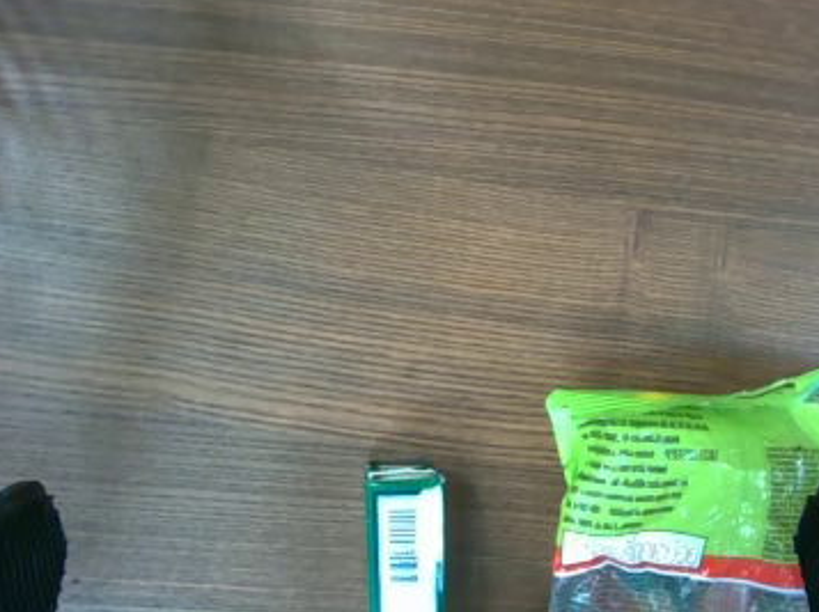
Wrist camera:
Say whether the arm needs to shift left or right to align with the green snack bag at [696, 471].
Right.
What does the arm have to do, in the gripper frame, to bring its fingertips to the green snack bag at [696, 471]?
8.5 centimetres to the right; 9.6 centimetres down; 11.5 centimetres forward.
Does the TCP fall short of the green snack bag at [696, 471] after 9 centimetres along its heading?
Yes.
